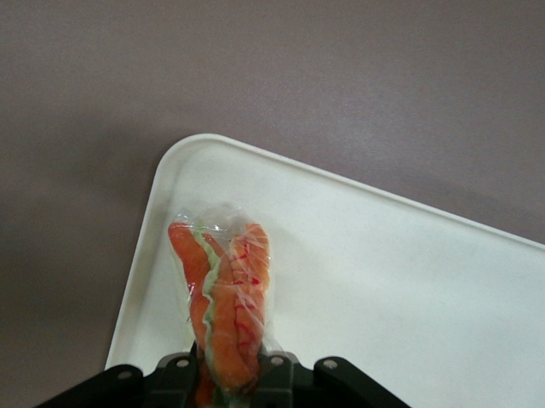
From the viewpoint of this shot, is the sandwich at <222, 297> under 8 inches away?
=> yep
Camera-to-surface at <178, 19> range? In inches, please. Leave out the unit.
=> 8.0
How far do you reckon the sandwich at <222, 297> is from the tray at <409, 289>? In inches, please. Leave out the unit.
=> 6.7
